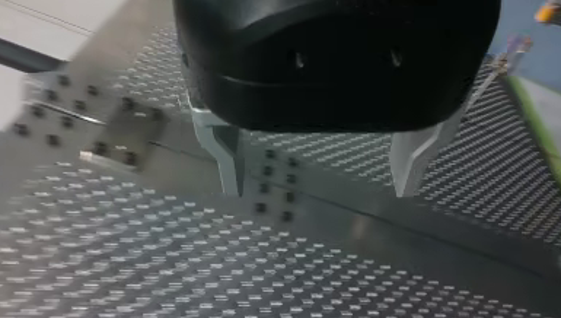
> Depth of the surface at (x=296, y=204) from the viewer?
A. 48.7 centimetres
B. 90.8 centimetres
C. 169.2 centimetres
A.
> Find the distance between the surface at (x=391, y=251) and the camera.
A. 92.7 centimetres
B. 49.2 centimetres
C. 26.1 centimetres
B.
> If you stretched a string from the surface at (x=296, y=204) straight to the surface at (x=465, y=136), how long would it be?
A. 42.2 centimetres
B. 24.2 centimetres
A.
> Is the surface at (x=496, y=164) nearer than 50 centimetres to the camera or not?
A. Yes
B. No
B.
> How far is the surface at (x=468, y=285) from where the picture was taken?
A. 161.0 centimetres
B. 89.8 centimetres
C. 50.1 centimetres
C.
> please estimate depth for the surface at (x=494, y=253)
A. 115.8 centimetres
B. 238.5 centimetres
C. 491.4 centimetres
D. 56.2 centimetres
D.
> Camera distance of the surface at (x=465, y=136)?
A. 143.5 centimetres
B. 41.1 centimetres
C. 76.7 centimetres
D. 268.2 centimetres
C.
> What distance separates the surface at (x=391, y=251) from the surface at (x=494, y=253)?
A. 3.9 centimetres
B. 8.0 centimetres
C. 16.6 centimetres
C.
